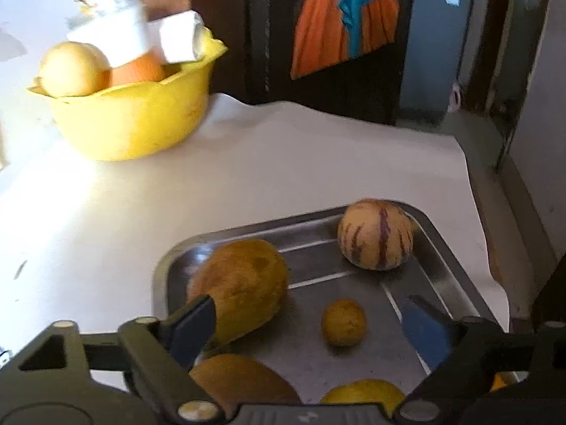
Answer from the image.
To fit around the striped melon at pixel column 374, row 234, the fingers should spread 51 mm.
The brown round fruit at pixel column 343, row 319 has a width of 27 mm.
Comparing how far the striped melon at pixel column 374, row 234 and the yellow bowl at pixel column 128, row 121 are from the camera, the farther is the yellow bowl.
The striped melon at pixel column 374, row 234 and the brown round fruit at pixel column 343, row 319 are 59 mm apart.
